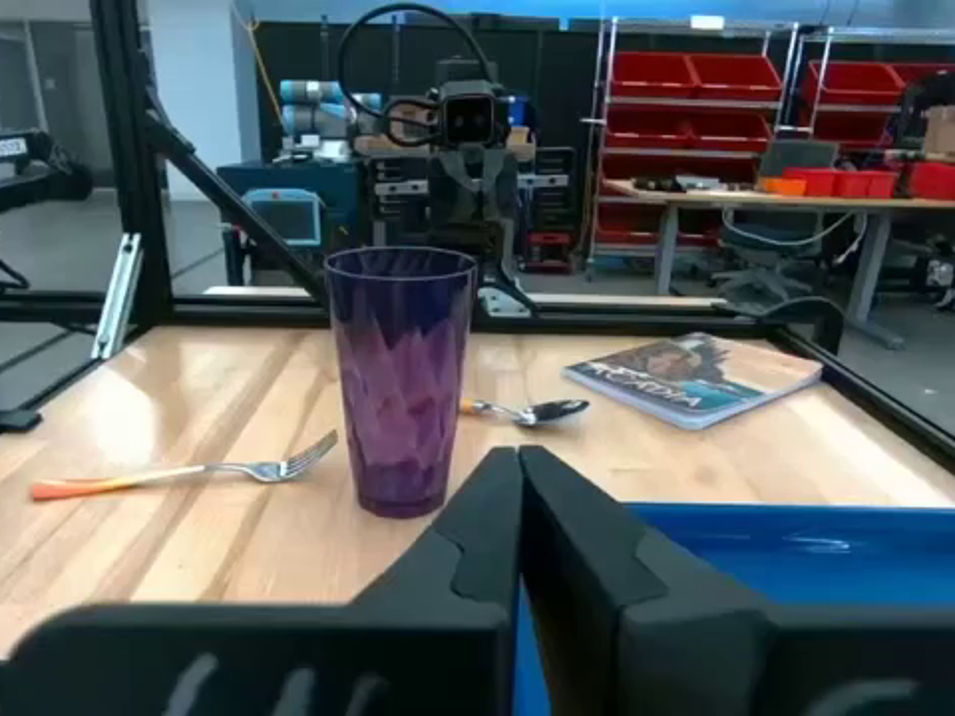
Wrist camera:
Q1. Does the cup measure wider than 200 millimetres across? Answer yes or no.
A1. No

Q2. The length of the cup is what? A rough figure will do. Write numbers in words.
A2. One hundred sixty-six millimetres

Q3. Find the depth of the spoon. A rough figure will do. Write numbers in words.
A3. Five hundred twenty-one millimetres

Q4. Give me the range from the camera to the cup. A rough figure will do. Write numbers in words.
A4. Three hundred thirty-eight millimetres

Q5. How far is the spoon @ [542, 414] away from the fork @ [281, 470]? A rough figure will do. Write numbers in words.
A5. Two hundred eight millimetres

